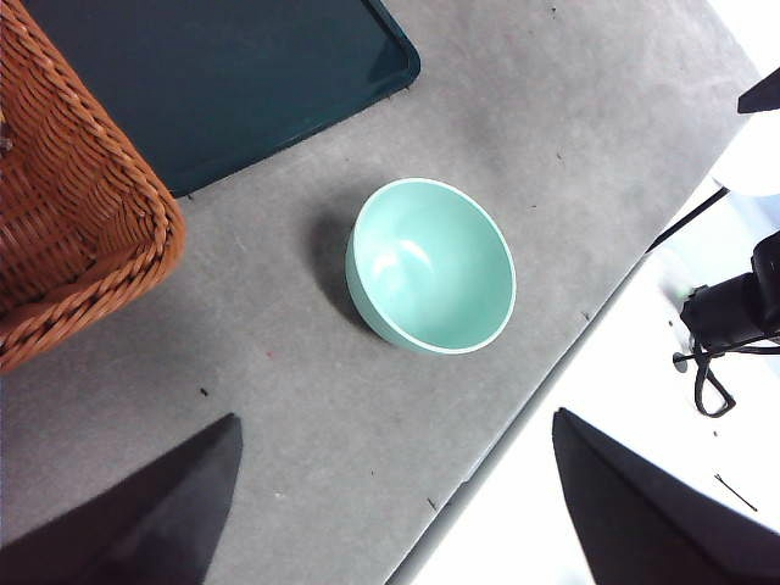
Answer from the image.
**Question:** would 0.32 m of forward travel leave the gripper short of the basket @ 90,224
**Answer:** No.

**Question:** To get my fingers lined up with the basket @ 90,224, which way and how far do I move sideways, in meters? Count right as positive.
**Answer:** -0.165

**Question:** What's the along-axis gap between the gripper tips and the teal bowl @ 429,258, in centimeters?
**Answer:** 28.9

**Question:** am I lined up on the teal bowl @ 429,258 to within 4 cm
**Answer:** No.

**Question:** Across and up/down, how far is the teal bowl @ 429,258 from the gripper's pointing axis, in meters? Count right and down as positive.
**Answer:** (0.022, 0.049)

